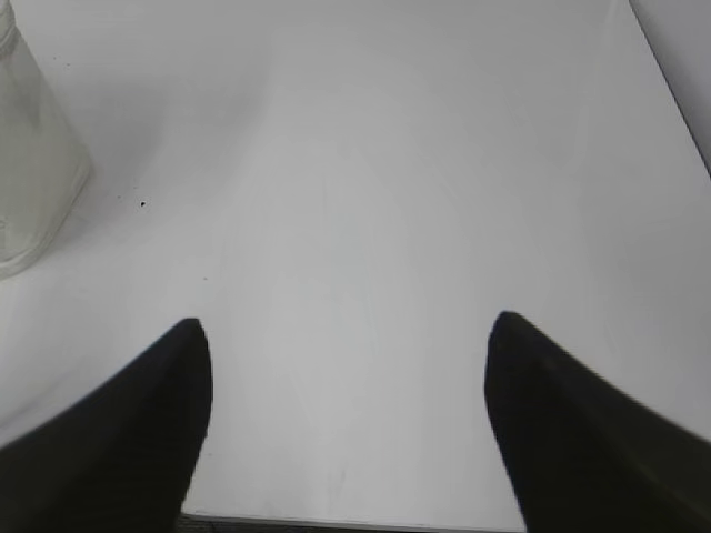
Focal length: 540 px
| camera range to pixel (x=237, y=298) (cm) | 39 |
| camera range to pixel (x=300, y=181) (cm) | 46 |
| camera range to pixel (x=262, y=460) (cm) | 33 |
| camera range to pixel (x=551, y=514) (cm) | 9 |
| camera range to pixel (x=269, y=454) (cm) | 33 |
| camera range to pixel (x=390, y=374) (cm) | 36 |
| depth of pixel (x=6, y=486) (cm) | 6 |
